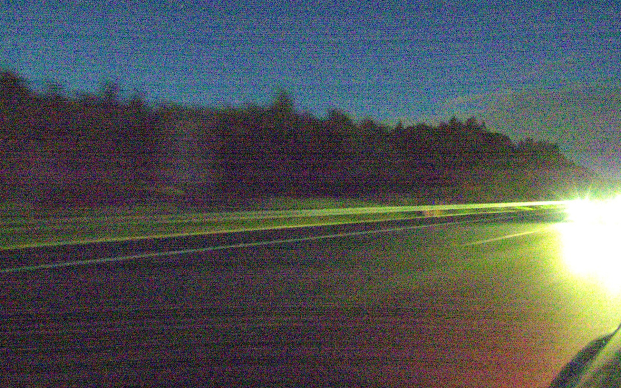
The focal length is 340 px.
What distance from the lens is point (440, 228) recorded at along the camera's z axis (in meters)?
14.5

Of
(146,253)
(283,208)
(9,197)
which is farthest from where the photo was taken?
(9,197)

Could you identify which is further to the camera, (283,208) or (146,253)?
(283,208)

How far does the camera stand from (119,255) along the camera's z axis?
788cm

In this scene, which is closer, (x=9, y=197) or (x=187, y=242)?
(x=187, y=242)

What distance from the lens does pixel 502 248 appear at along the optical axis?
31.0 ft

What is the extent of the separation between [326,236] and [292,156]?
71.0 ft

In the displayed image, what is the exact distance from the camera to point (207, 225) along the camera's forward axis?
42.8 ft

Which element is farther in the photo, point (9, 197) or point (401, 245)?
point (9, 197)

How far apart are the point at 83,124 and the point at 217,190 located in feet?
33.6

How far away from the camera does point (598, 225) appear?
16.5 metres

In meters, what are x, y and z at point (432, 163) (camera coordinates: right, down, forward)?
(16.63, -4.01, 46.97)

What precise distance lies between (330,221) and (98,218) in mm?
9957

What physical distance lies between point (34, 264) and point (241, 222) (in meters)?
7.66

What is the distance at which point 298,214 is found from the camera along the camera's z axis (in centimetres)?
1558

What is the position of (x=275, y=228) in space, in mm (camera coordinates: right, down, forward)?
(-1441, 1359, 14046)

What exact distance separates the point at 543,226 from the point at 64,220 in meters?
19.2

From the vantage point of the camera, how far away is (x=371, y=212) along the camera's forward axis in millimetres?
19569

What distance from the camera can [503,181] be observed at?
44552 mm

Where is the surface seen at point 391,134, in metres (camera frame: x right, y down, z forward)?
(12.56, -8.87, 53.09)

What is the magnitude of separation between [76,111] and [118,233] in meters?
22.8

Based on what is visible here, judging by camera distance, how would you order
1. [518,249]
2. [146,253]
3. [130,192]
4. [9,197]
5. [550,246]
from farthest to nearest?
[130,192], [9,197], [550,246], [518,249], [146,253]

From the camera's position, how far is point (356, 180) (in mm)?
42190
